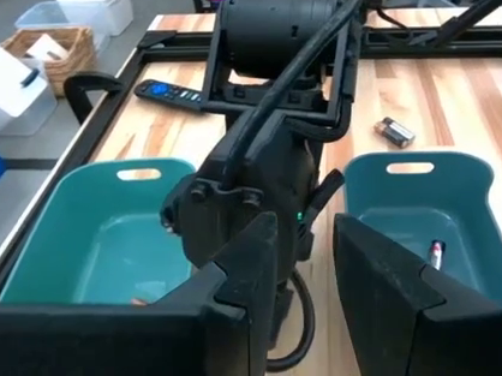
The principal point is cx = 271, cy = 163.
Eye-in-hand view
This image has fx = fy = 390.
Determine where the black-and-copper battery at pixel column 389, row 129 lies with respect to the gripper's fingertips, reporting x, y, z in cm with camera axes x right, y down, z forward.
=> (14.8, -6.5, 41.0)
